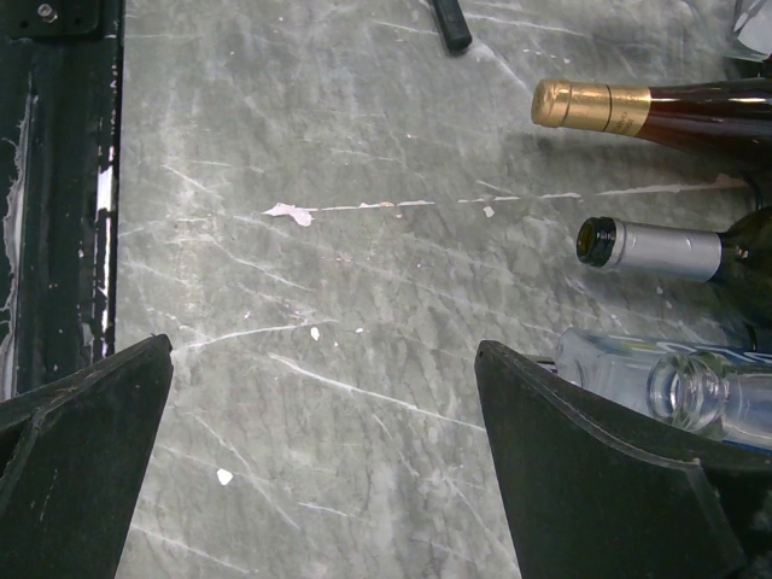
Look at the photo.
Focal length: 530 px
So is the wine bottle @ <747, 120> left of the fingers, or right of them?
right
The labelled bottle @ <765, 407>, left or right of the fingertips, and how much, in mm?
153 right
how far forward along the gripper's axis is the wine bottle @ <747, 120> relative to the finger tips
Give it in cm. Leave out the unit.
18.8
